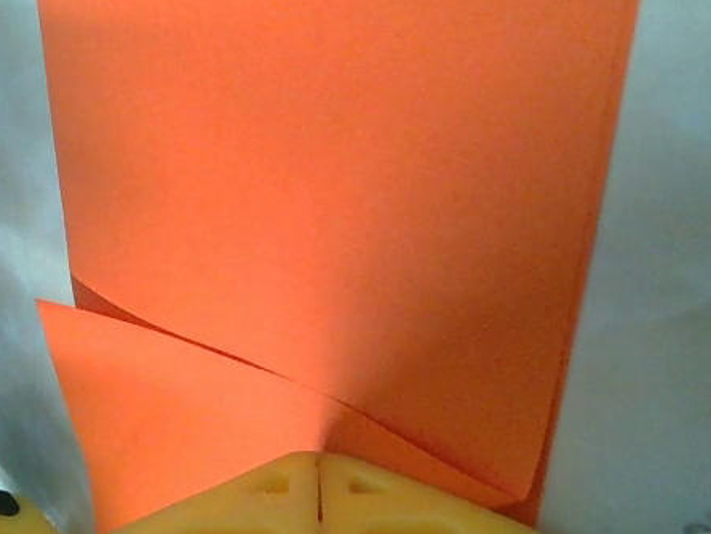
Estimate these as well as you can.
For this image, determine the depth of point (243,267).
10 centimetres

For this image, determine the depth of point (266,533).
7 centimetres

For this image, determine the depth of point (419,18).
7 centimetres

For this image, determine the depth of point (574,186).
6 centimetres

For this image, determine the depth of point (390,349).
8 centimetres

